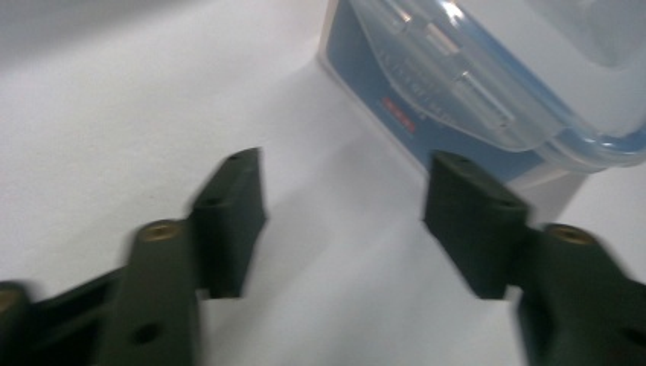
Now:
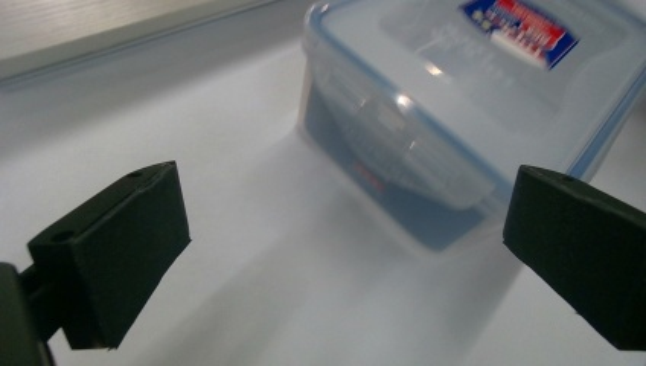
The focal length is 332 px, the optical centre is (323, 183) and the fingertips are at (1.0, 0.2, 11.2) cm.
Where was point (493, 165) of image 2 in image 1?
[564, 103]
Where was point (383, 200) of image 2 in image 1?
[410, 142]
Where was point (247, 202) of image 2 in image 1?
[262, 136]
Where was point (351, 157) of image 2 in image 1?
[380, 91]
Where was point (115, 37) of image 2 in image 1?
out of view
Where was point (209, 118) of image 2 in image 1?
[217, 41]
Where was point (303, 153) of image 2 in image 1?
[323, 86]
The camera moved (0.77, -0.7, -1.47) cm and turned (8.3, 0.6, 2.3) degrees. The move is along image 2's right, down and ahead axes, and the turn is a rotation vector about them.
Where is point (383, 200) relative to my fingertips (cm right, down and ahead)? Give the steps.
Match in image 1: (410, 142)
Lens distortion: small
With the camera's turn undone = (410, 142) rotated by (-8.3, -0.6, -2.3) degrees = (405, 187)
Shift in x = 405 - 383 = 22 px
Pixels from centre = 405 - 323 = 82 px
Depth = (focal length * move right - pixels from centre * move ahead) / shift = (332 * 0.77 - 82 * (-1.47)) / 22 = (255.64 - (-120.54)) / 22 = 376.18 / 22 = 17.1 cm
Right of the camera = (x - centre x) * depth / focal length = (383 - 323) * 17.1 / 332 = 3.1 cm
Down from the camera = (y - centre y) * depth / focal length = (200 - 183) * 17.1 / 332 = 0.9 cm
Offset = (right, down, depth) - fingertips = (3.1, 0.9, 17.1) - (1.0, 0.2, 11.2) = (2.1, 0.7, 5.9) cm
Between the fingers? no
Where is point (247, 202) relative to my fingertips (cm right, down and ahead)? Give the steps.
Match in image 1: (262, 136)
Lens distortion: small
With the camera's turn undone = (262, 136) rotated by (-8.3, -0.6, -2.3) degrees = (258, 187)
Shift in y = 187 - 202 = -15 px
Pixels from centre = 187 - 183 = 4 px
Depth = (focal length * move down - pixels from centre * move ahead) / shift = (332 * (-0.7) - 4 * (-1.47)) / (-15) = (-232.4 - (-5.88)) / (-15) = -226.52 / (-15) = 15.1 cm
Right of the camera = (x - centre x) * depth / focal length = (247 - 323) * 15.1 / 332 = -3.5 cm
Down from the camera = (y - centre y) * depth / focal length = (202 - 183) * 15.1 / 332 = 0.9 cm
Offset = (right, down, depth) - fingertips = (-3.5, 0.9, 15.1) - (1.0, 0.2, 11.2) = (-4.5, 0.7, 3.9) cm
Between the fingers? no
